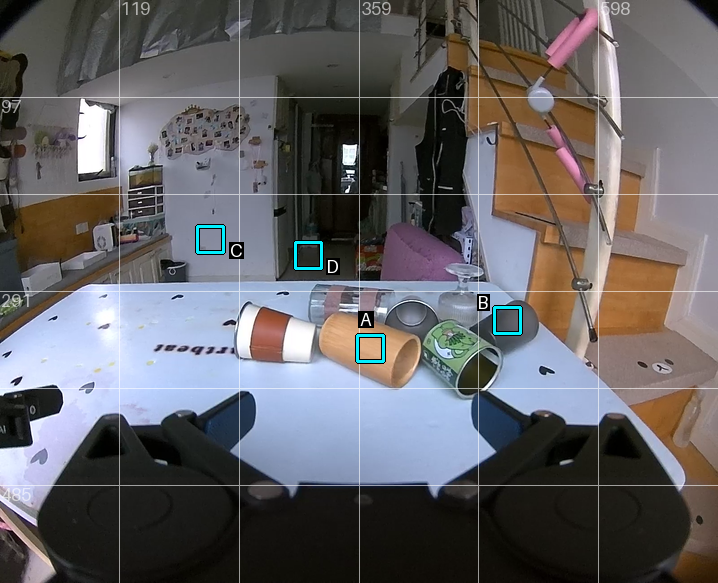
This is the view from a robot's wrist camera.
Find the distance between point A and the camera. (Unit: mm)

Around 397 millimetres

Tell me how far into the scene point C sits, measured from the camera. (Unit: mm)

Around 2836 millimetres

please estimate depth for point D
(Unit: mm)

Around 3902 millimetres

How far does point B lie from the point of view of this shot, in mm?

Around 465 millimetres

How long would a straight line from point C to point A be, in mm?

Around 2930 millimetres

